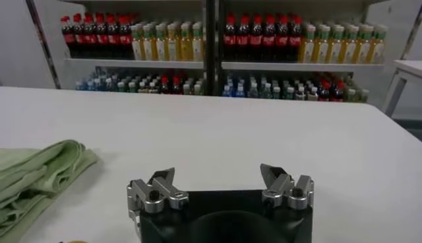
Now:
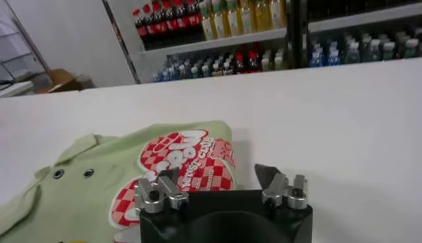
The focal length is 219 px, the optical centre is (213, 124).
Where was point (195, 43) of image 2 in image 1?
[124, 60]
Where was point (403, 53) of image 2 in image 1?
[286, 96]
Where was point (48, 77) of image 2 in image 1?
out of view
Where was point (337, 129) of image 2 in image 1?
[192, 137]
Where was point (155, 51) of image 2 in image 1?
[82, 60]
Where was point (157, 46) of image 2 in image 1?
[85, 56]
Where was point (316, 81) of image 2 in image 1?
[196, 105]
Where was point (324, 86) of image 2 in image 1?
[199, 109]
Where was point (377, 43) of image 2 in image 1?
[269, 86]
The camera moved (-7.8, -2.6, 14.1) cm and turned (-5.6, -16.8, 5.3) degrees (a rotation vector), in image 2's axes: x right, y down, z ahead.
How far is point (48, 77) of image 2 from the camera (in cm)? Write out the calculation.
In image 1: out of view, so can't triangulate
Depth by eye ~ 251.8 cm
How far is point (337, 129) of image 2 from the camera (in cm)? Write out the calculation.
In image 1: (192, 137)
Lens distortion: small
Corrected for the turn = (192, 137) rotated by (5.6, 16.8, -5.3) degrees = (257, 114)
Disparity in x = 257 - 337 = -80 px
Pixels from centre = 257 - 213 = 44 px
Depth = (focal length * move right - pixels from centre * move ahead) / disparity = (219 * (-7.8) - 44 * 14.1) / (-80) = (-1708.2 - 620.4) / (-80) = -2328.6 / (-80) = 29.1 cm
